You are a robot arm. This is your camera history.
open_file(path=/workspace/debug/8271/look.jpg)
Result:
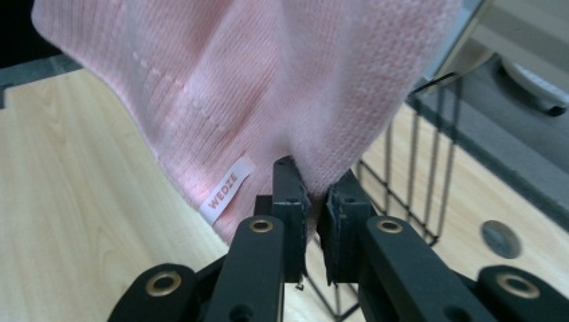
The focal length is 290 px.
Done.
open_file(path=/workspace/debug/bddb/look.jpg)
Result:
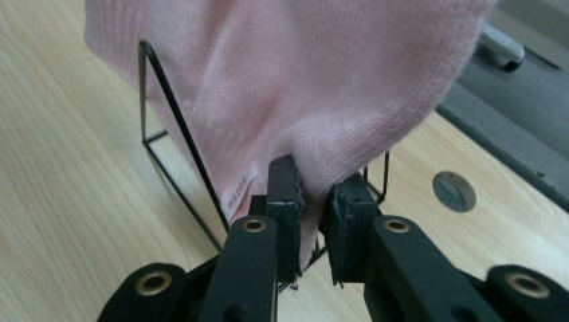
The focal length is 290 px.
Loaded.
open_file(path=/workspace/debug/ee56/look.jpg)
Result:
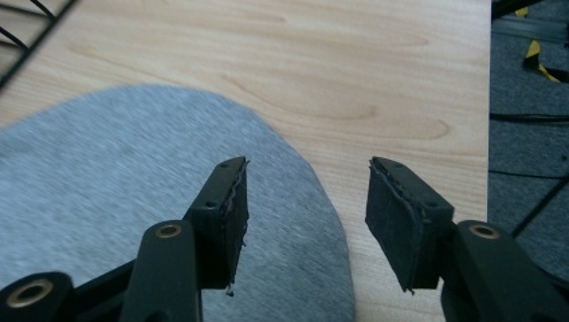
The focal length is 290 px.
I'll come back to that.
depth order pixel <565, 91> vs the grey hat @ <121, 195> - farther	pixel <565, 91>
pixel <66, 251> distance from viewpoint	14.5 centimeters
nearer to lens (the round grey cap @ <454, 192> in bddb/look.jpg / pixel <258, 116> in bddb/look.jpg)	pixel <258, 116> in bddb/look.jpg
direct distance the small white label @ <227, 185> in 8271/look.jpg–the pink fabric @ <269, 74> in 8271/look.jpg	6.1 centimeters
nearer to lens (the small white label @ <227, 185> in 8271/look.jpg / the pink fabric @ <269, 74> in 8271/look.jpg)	the pink fabric
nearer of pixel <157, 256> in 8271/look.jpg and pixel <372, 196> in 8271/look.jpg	pixel <157, 256> in 8271/look.jpg
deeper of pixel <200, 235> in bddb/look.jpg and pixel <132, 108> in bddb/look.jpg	pixel <132, 108> in bddb/look.jpg
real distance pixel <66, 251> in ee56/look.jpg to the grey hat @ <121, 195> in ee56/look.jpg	3.6 centimeters
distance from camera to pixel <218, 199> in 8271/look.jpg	15.6 centimeters
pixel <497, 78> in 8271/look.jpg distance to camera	158.2 centimeters
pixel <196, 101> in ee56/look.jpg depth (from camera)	17.7 centimeters
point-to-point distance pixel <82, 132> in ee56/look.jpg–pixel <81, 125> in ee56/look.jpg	0.5 centimeters
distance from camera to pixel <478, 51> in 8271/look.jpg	143.3 centimeters
